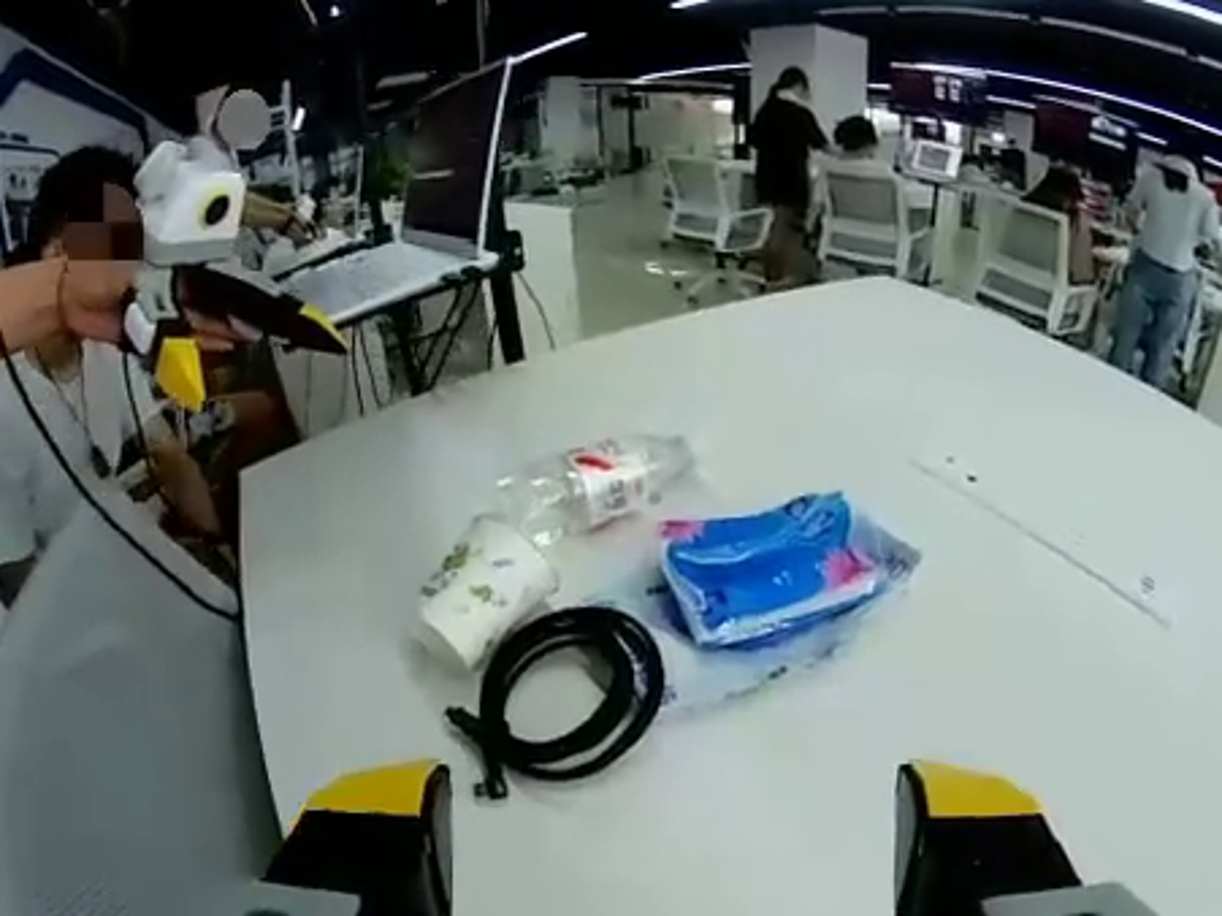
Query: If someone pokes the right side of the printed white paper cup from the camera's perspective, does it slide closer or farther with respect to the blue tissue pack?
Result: farther
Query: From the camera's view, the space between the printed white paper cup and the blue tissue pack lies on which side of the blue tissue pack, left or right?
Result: left
